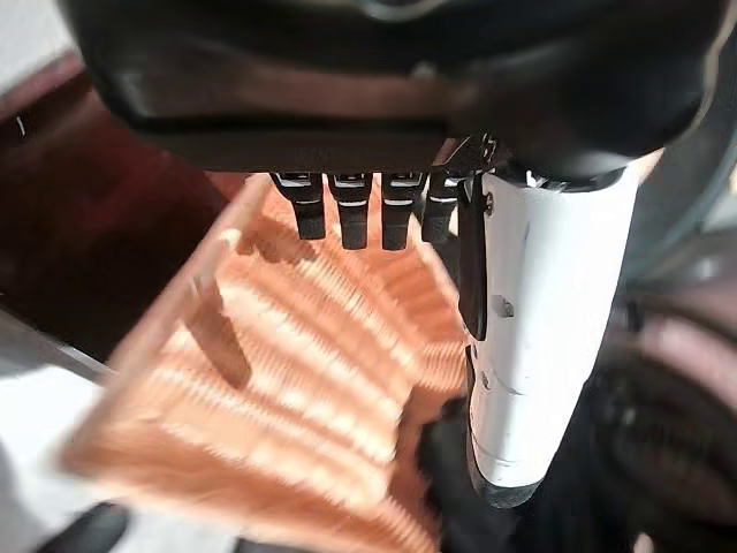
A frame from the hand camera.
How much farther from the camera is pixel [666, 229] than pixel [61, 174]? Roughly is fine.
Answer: 9 cm
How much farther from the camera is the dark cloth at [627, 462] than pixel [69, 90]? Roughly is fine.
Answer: 8 cm
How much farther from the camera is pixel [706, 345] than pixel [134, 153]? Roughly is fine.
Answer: 5 cm
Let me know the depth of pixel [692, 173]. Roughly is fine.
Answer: 28 cm
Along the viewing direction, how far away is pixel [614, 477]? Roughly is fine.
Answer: 29 cm
